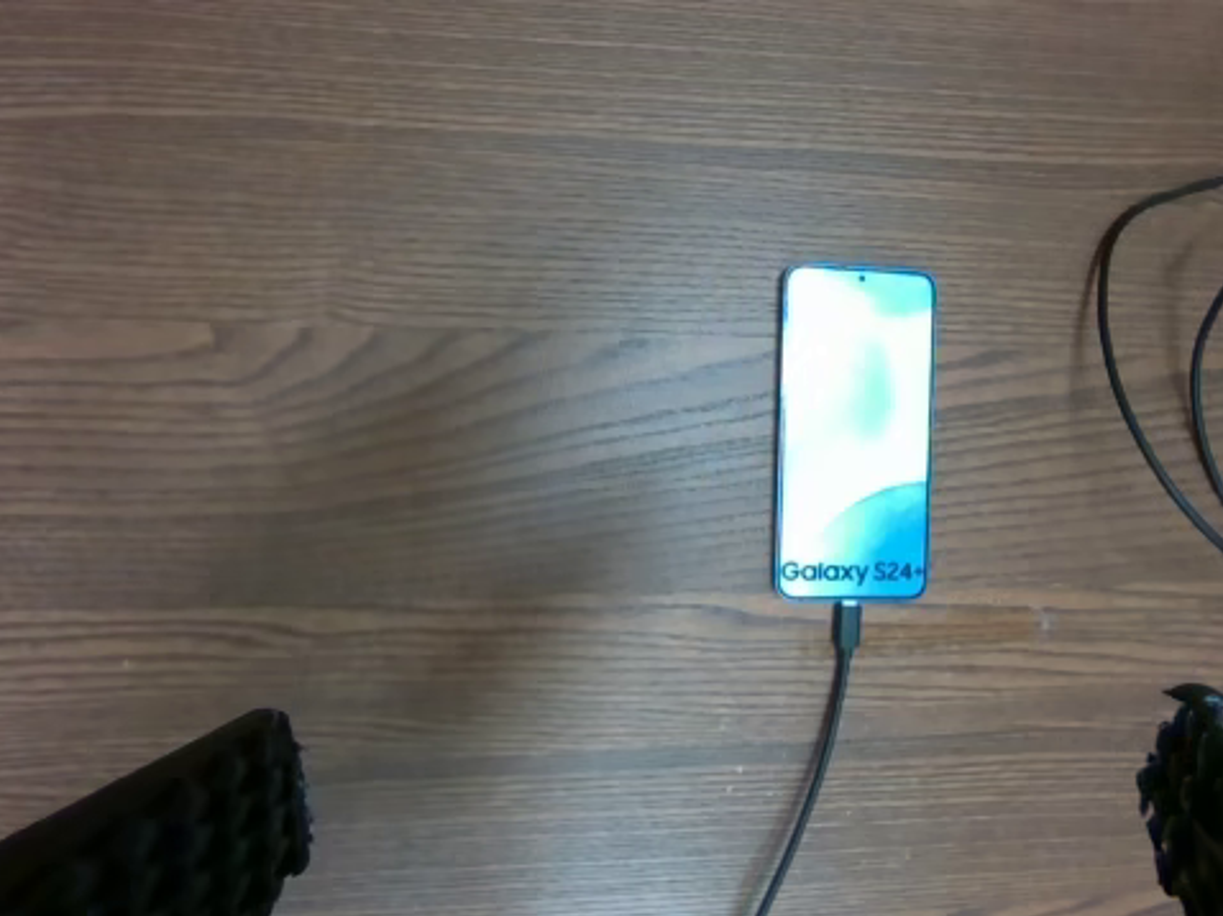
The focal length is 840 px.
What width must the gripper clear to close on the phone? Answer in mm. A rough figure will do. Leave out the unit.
74
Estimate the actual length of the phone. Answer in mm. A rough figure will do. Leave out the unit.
157
